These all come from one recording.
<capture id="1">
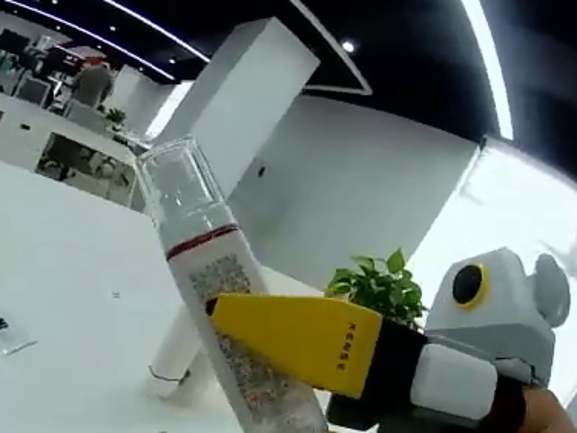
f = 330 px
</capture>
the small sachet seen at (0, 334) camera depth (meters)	0.232
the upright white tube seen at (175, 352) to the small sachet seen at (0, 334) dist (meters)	0.210
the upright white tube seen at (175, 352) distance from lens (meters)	0.317
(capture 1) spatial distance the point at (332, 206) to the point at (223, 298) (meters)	3.077
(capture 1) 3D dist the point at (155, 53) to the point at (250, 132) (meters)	4.000
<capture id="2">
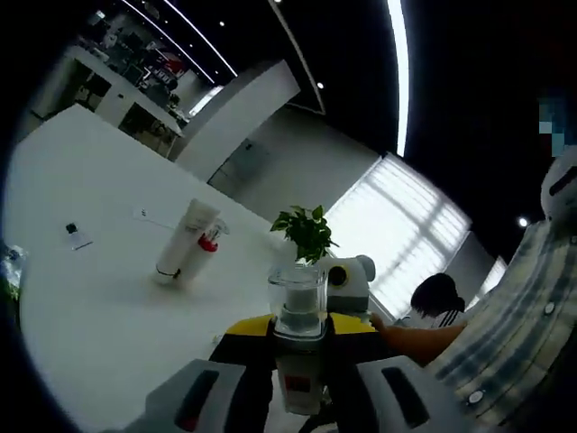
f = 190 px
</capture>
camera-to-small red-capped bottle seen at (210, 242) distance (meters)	0.316
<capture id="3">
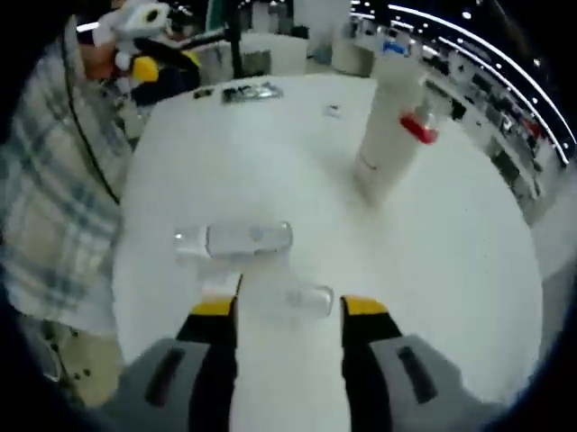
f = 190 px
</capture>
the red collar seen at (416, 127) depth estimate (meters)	0.133
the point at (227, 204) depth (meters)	0.226
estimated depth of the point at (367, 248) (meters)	0.205
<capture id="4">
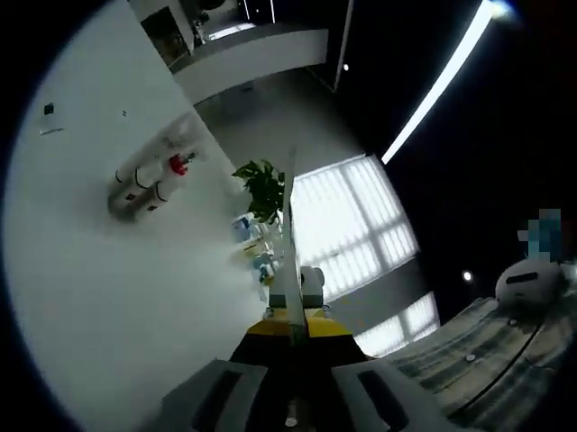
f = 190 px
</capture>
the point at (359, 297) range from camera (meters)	2.369
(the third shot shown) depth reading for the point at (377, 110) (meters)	0.179
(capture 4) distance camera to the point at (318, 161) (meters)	2.572
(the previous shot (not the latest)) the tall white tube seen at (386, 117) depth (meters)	0.168
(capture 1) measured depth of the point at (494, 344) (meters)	0.122
